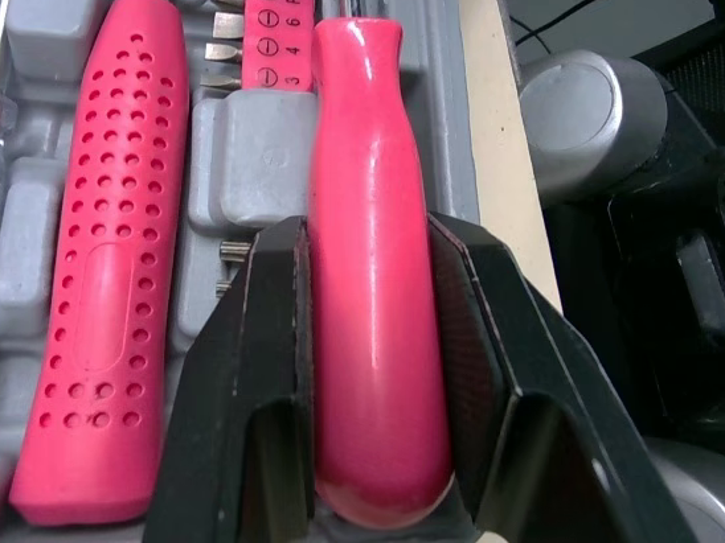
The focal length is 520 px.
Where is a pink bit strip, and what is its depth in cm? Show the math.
Pixel: (278, 8)
Opposite edges: (243, 8), (314, 10)
Apparent span = √((314 − 243)² + (10 − 8)²) = 71 px
Actual span ≈ 1.6 cm
Distance = focal length × actual span / apparent span = 520 × 1.6 / 71 = 11.7 cm
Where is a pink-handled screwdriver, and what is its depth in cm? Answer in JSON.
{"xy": [364, 147], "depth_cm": 8.7}
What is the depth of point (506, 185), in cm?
13.3
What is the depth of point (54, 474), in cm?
7.8
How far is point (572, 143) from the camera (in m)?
0.310
